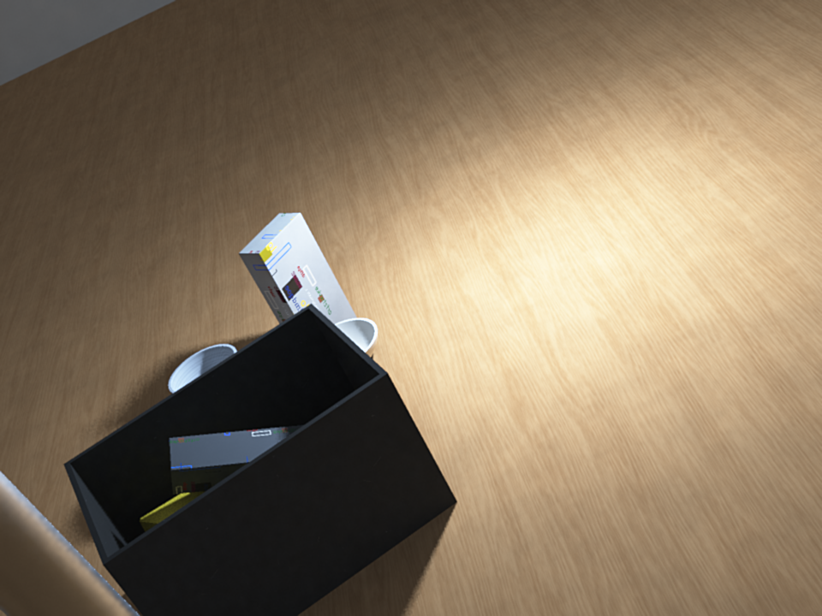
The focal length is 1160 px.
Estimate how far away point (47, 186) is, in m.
2.536
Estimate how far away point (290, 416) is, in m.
1.260
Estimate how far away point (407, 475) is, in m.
1.110
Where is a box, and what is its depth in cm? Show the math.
Location: (294, 270)
Edges: (263, 295), (325, 261)
Apparent size = √((325 − 263)² + (295 − 261)²) = 71 px
Real size ≈ 9.2 cm
Depth = focal length × real size ÷ apparent size = 1160 × 9.2 ÷ 71 = 150.3 cm
